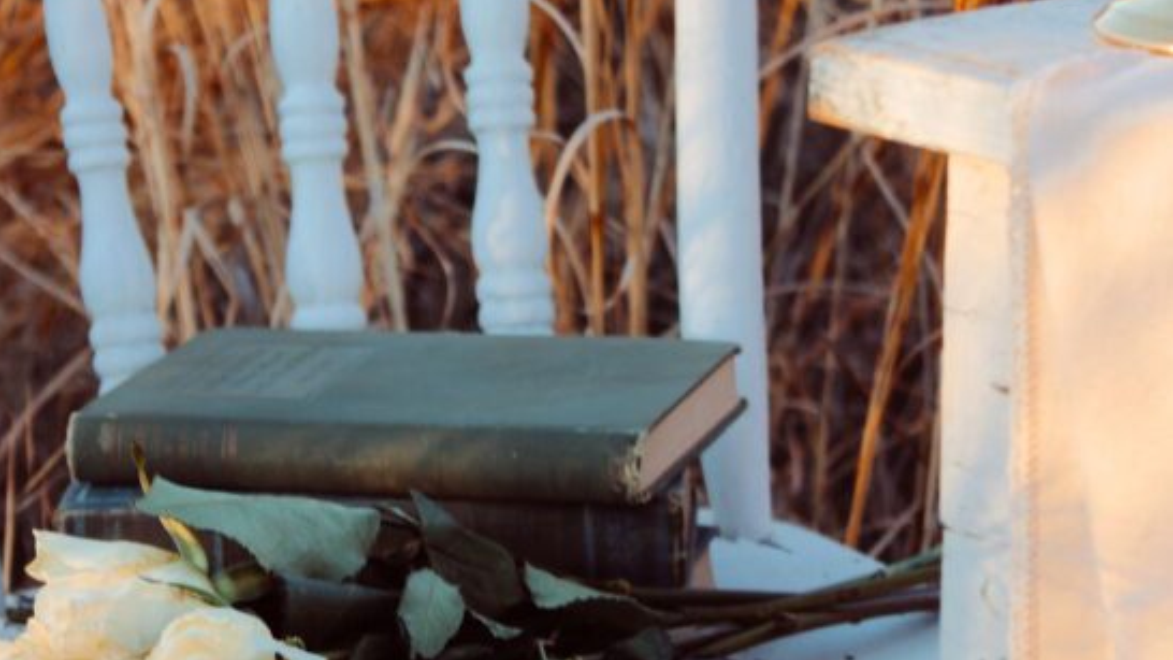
Query: Pick the farther one: the book spine at [510, 523] or the spot at pixel [1062, 72].
Result: the book spine at [510, 523]
Query: Compute the depth of the green hardcover book at [411, 415] in camera coordinates. Round it. Don't use digits.
Result: one hundred thirty-two centimetres
Query: If you stretched a string from the green hardcover book at [411, 415] straight to the book spine at [510, 523], how long would it be? Round it. Don't use digits.
Result: five centimetres
Query: What's the range from the camera to the spot at pixel [220, 441]? Round it. Don't use digits.
Result: one hundred thirty-two centimetres
Query: Is the spot at pixel [499, 263] located more distant from the camera compared to the spot at pixel [323, 435]? Write 1 for yes and 0 for no.
Result: 1
Query: What's the distance between the spot at pixel [1062, 72] and the spot at pixel [220, 441]? Round it. Don't use digits.
Result: thirty-seven centimetres
Query: From the spot at pixel [323, 435], how far is the spot at pixel [499, 263]? Round it. Don't use digits.
Result: twenty-five centimetres
